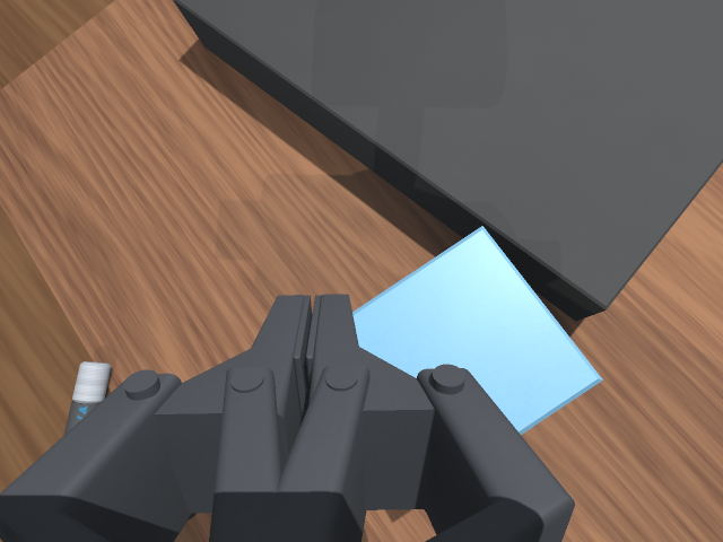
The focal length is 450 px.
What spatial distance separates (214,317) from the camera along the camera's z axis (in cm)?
17.7

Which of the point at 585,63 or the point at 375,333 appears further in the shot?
the point at 585,63

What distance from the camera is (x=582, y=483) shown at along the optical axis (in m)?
0.146

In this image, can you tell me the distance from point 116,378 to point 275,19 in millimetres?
150

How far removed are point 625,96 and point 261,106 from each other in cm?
13.8

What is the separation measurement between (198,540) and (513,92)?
0.188m

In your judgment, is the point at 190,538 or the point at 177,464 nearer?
the point at 177,464

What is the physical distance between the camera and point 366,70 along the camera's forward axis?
0.518 feet

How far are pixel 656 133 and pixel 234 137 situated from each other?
156 millimetres

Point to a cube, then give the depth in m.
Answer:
(478, 331), 0.115 m

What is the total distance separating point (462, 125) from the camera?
0.486 feet

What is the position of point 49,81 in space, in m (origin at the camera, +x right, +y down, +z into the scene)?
(-0.148, -0.090, 0.215)

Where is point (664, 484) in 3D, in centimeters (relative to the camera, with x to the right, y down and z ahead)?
(9.6, 6.8, 14.3)

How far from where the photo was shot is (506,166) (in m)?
0.143

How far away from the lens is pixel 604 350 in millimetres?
154

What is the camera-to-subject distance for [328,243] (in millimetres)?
177

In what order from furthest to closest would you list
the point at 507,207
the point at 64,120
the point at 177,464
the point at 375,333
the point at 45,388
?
the point at 64,120 > the point at 45,388 > the point at 507,207 > the point at 375,333 > the point at 177,464

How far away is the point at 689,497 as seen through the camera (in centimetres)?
14.1
